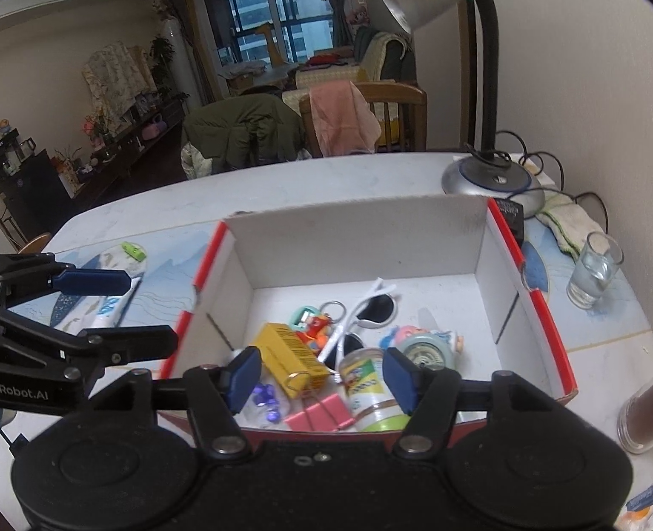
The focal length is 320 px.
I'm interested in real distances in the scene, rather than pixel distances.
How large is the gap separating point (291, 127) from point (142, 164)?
3045mm

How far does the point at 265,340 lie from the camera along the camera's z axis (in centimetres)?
28.4

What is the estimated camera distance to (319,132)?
1.082 metres

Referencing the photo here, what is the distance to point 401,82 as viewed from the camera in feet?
5.656

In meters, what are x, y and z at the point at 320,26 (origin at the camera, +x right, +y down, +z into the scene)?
(-0.082, -3.509, 3.680)

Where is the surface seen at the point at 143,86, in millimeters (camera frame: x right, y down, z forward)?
(-2383, -2384, 3179)

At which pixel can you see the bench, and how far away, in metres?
[160,206], 0.620 metres

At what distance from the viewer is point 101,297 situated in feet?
1.441

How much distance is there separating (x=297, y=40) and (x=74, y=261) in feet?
15.445

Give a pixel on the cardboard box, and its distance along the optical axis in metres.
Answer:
[356,240], 0.332 metres

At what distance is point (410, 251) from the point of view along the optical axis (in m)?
0.337

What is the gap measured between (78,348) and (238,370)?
72mm

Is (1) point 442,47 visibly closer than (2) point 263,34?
Yes

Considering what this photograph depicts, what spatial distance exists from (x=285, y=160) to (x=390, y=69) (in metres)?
1.082

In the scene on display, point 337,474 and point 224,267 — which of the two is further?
point 224,267

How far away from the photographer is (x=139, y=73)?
3.053 meters

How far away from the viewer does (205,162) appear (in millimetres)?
1289

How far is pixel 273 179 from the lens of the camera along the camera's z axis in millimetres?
600

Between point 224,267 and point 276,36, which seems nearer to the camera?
point 224,267
